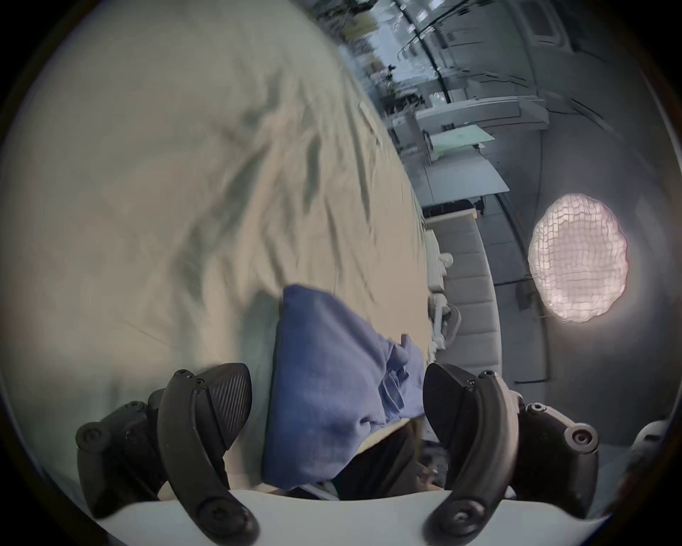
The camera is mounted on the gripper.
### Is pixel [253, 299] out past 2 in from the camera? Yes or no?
yes

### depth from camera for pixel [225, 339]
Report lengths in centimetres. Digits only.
9.0

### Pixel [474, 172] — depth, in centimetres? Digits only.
264.0

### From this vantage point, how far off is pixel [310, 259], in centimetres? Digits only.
16.4

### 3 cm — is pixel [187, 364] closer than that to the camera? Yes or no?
no

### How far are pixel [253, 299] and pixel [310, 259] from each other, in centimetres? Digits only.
6.5

